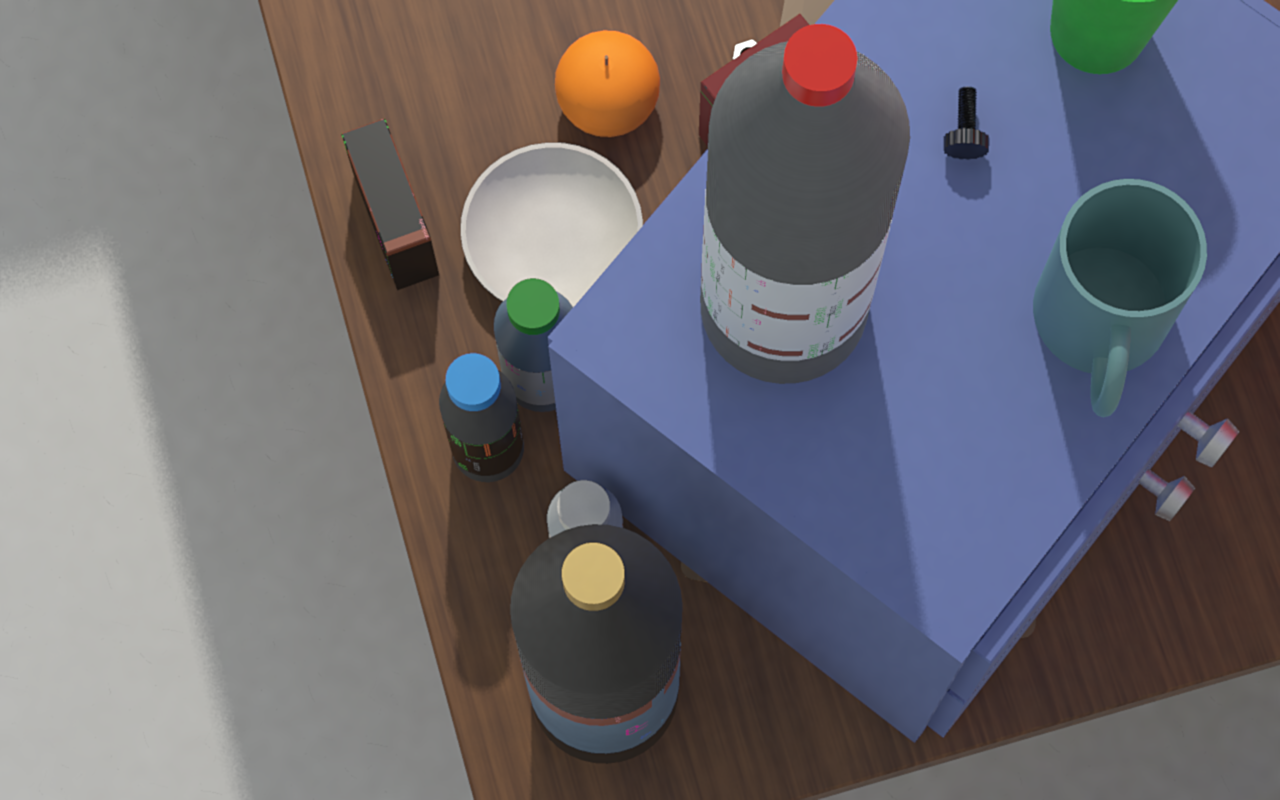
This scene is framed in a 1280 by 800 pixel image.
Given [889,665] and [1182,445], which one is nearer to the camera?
[889,665]

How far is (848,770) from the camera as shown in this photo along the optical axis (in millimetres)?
1538

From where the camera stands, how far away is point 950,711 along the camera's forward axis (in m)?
1.464

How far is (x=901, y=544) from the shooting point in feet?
4.343

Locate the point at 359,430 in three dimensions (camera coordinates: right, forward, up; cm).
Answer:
(-25.8, 239.9, -2.8)

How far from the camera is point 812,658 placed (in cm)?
154.4

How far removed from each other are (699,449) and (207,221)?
1219mm

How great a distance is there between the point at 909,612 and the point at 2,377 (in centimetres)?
132.6

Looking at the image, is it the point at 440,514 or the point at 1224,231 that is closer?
the point at 1224,231

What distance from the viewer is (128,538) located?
2.370m

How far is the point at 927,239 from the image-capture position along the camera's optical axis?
1.371 metres

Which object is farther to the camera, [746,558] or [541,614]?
[746,558]

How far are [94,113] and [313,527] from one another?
46.5cm

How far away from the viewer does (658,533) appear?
155.3 cm

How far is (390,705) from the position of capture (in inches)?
91.53

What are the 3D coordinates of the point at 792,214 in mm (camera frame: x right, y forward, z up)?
(66, 1122, 80)

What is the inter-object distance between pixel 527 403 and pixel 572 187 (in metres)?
0.146
